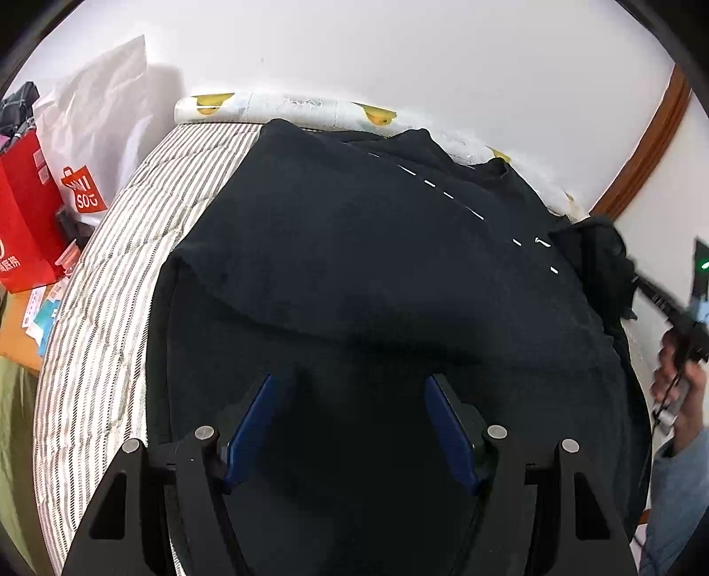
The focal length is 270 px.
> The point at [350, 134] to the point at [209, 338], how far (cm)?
Approx. 31.0 centimetres
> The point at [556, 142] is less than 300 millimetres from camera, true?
No
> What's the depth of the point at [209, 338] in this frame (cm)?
Approx. 13.8 centimetres
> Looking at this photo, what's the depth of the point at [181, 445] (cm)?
Approx. 6.3 centimetres
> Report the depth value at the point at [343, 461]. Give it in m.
Approx. 0.127 metres
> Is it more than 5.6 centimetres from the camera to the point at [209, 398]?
Yes
